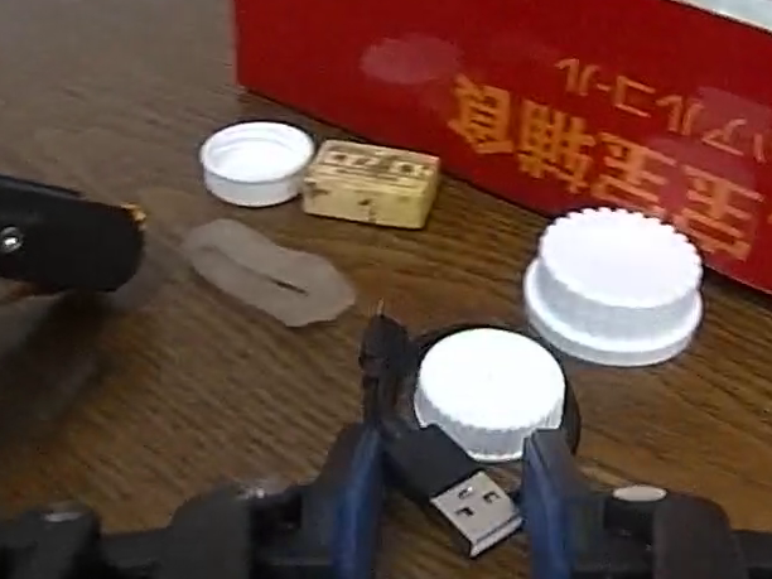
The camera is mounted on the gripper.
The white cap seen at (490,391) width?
2.9 cm

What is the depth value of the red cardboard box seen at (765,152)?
Somewhere near 19.8 cm.

